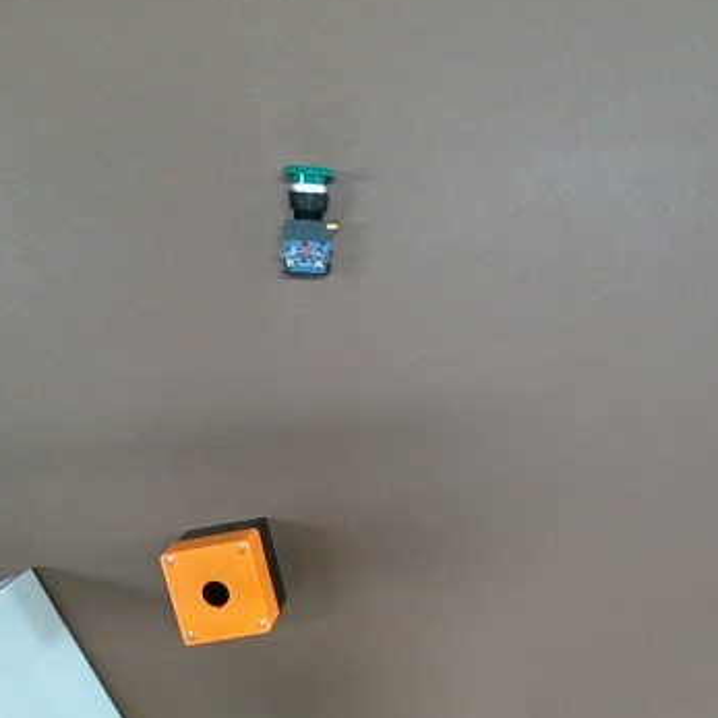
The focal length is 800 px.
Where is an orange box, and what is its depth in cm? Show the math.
Pixel: (224, 578)
Opposite edges: (210, 528), (237, 636)
Size in the image = √((237 - 210)² + (636 - 528)²) = 111 px
True size ≈ 8.9 cm
Distance from the camera = focal length × true size / size in the image = 800 × 8.9 / 111 = 64.1 cm
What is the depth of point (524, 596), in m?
0.69
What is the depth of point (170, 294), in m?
0.63
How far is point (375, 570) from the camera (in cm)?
68.5
